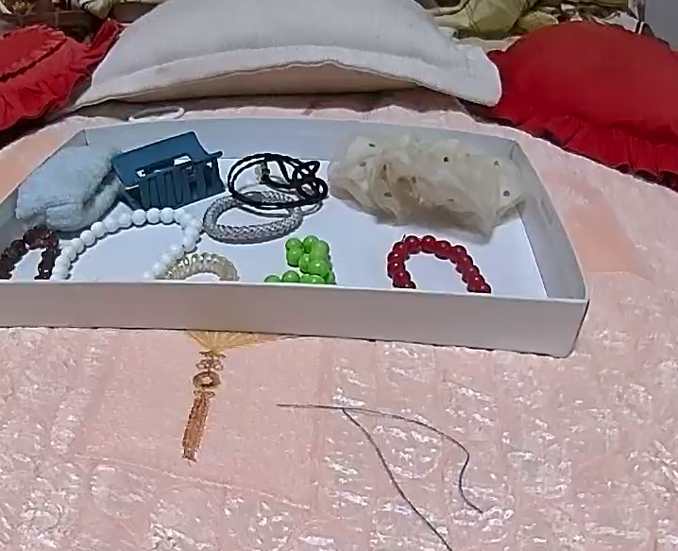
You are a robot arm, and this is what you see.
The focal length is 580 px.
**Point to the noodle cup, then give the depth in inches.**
I don't see any noodle cup in this image.

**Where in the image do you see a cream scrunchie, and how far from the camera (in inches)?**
(x=429, y=177), 13 inches

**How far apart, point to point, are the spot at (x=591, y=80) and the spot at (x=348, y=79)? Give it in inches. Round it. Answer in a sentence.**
That's roughly 9 inches.

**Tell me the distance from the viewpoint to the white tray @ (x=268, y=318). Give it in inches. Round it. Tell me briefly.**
Somewhere near 11 inches.

